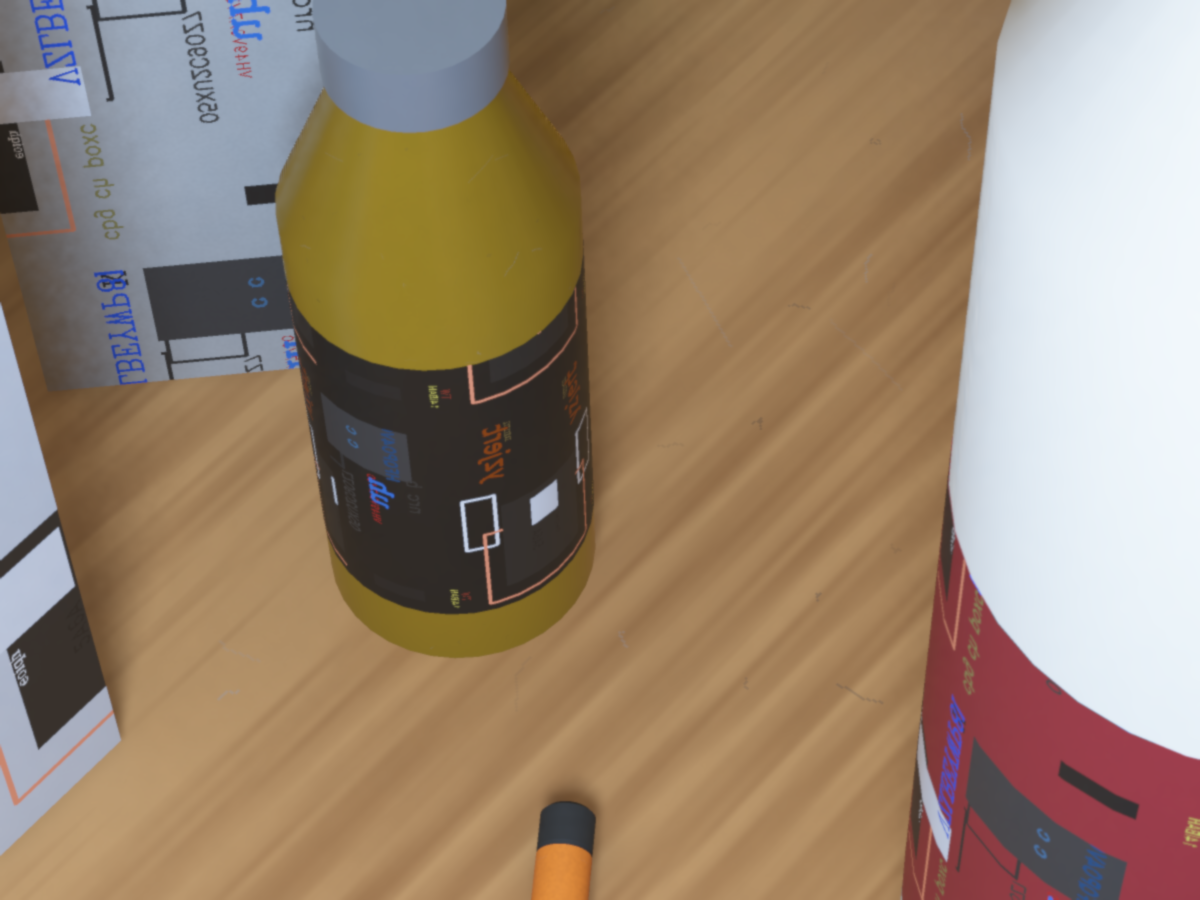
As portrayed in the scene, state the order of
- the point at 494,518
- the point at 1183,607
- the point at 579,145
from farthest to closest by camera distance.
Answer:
1. the point at 579,145
2. the point at 494,518
3. the point at 1183,607

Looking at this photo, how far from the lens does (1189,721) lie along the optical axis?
1.301 feet

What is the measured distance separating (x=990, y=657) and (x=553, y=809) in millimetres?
160

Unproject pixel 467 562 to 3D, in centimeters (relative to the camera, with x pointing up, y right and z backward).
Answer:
(-2.0, -2.4, -57.2)

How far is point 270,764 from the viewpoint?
584mm

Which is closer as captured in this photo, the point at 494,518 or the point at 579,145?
the point at 494,518

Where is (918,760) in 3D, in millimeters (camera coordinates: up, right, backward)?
(-47, 48, -484)

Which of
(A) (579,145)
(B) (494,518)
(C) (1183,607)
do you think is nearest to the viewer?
(C) (1183,607)

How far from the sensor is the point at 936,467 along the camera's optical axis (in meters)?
0.62

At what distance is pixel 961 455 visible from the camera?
0.41m

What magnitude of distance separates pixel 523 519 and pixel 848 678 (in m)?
0.07

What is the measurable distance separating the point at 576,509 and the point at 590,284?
0.266 ft

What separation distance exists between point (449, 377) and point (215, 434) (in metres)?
0.11

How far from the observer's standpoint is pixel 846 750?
1.915ft

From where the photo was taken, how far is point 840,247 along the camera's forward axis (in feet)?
2.15

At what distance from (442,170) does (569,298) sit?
0.04 meters

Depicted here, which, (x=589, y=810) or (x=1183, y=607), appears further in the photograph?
(x=589, y=810)

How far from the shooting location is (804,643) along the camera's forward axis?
597 millimetres

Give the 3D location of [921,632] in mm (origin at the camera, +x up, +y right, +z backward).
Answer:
(-34, 60, -598)

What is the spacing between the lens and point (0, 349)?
0.49 m

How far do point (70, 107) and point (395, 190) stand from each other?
0.09 meters

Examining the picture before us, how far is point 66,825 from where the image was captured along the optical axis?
57.8cm
